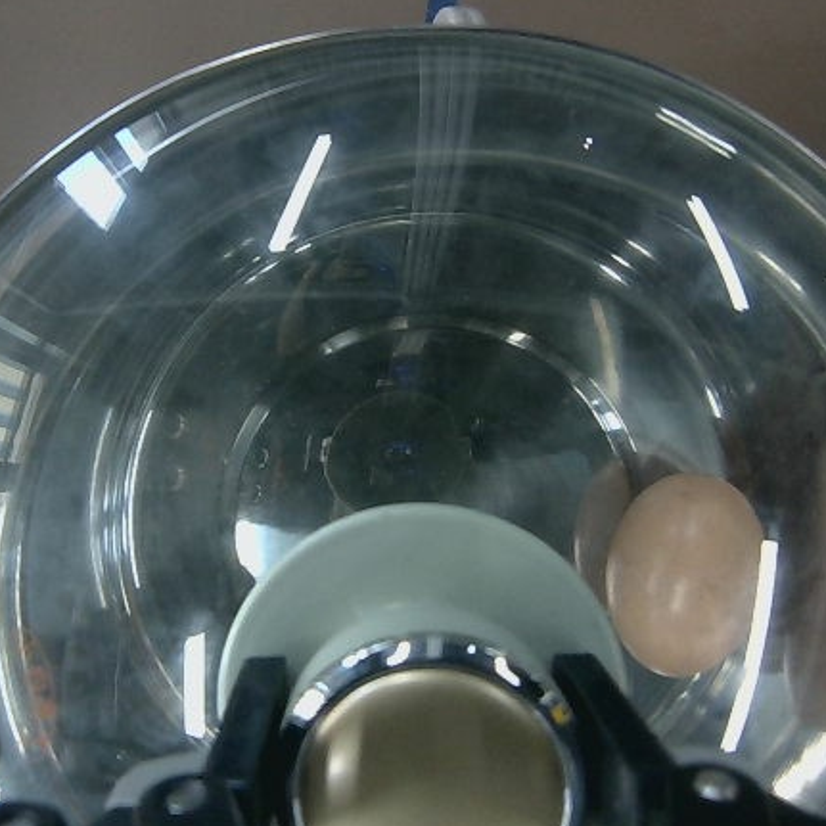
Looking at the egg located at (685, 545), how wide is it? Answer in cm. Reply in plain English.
In reality, the egg located at (685, 545) is 3.9 centimetres wide.

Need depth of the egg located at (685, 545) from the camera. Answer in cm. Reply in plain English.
The camera is separated from the egg located at (685, 545) by 23.8 centimetres.

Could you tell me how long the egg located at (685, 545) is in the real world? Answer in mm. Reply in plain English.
The estimated length of the egg located at (685, 545) is 56 millimetres.

